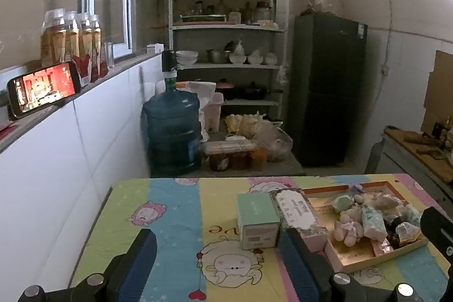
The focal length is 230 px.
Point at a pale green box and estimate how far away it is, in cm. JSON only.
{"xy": [256, 220], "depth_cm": 38.8}
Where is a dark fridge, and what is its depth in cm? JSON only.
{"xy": [330, 92], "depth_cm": 180.4}
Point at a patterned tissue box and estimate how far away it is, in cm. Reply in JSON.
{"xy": [302, 215], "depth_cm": 40.5}
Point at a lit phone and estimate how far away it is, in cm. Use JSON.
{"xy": [45, 88], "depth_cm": 30.6}
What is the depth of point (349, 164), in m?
2.21
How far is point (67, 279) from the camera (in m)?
0.33
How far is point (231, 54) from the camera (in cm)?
181.3
